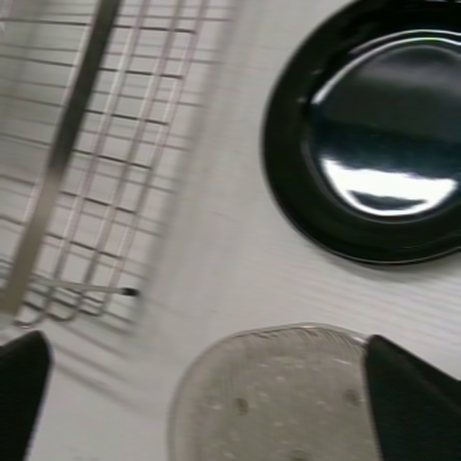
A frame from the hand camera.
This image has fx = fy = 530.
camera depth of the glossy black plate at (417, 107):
0.271 metres.
